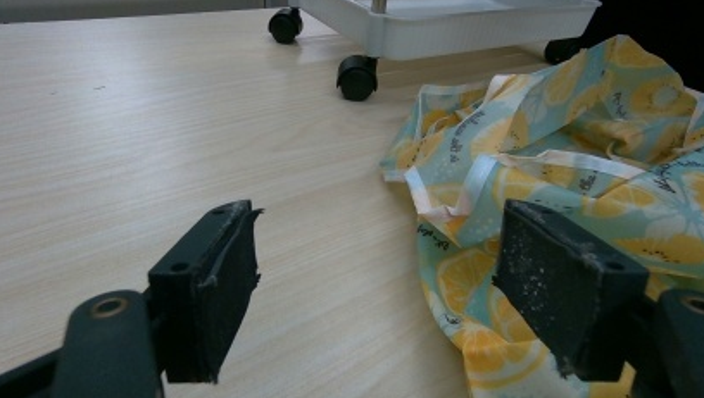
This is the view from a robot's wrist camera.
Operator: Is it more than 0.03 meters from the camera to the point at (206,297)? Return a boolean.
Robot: True
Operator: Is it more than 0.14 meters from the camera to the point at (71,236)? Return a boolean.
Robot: True
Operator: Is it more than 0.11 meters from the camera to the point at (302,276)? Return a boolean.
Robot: True
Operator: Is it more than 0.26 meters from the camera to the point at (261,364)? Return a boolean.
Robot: False
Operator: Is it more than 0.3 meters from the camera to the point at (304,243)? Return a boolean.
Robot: False
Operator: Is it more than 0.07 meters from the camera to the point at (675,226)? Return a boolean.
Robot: True
